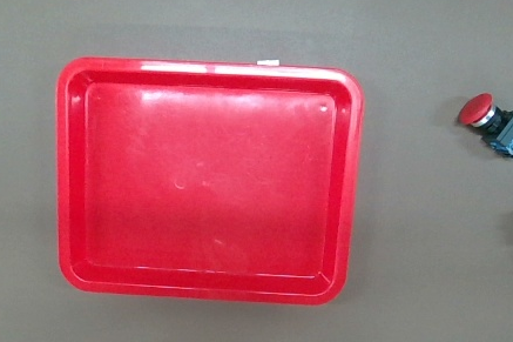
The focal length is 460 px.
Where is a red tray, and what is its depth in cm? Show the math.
Location: (208, 174)
Opposite edges: (58, 171), (354, 188)
Size in the image = sqrt((354 - 58)^2 + (188 - 171)^2) = 296 px
Physical size: about 33.4 cm
Distance = focal length * physical size / size in the image = 460 * 33.4 / 296 = 51.9 cm
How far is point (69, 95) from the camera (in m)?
0.496
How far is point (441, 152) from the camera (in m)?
0.521
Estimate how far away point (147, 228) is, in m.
0.554
